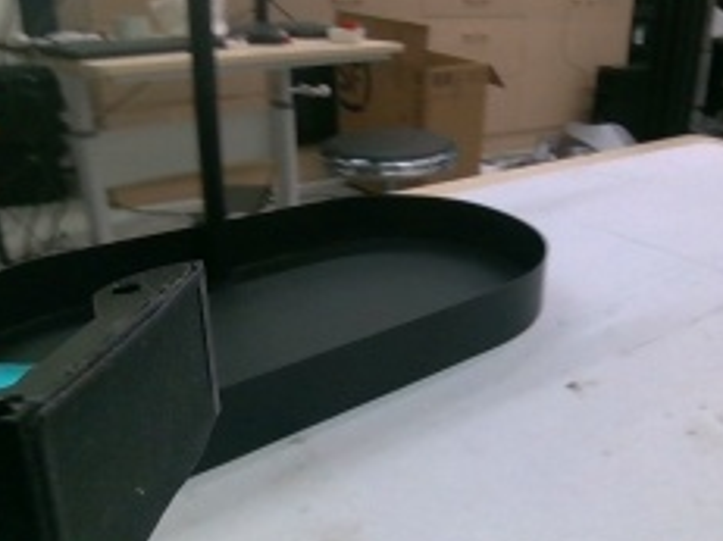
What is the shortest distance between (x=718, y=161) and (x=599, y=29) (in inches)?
117.47

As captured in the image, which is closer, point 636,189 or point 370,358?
point 370,358

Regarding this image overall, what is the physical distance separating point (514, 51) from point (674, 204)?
9.044 feet

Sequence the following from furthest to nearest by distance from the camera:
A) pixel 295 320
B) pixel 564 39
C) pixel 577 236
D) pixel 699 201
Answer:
1. pixel 564 39
2. pixel 699 201
3. pixel 577 236
4. pixel 295 320

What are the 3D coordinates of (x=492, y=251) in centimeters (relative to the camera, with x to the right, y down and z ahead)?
(7.9, -1.1, 39.7)

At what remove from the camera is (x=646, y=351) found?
0.989ft

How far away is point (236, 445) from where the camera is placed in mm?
242

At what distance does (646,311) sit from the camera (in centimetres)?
33.9

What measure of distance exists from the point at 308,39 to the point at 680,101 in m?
0.97

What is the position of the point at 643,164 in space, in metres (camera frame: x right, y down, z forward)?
(0.265, -0.100, 0.609)

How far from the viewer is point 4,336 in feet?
1.06

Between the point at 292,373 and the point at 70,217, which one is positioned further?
the point at 70,217

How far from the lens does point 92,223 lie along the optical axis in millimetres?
1781

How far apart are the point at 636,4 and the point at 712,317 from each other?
3.54 metres

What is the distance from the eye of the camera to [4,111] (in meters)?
2.44

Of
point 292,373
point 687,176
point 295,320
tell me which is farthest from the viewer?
point 687,176

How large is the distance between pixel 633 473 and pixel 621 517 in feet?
0.07

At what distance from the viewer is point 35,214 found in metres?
2.48

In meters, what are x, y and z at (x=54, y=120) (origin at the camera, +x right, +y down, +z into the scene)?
(-1.066, -0.530, 2.508)

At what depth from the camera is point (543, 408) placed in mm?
264

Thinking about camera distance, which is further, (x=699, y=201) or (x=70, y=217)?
(x=70, y=217)

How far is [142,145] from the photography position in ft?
6.21
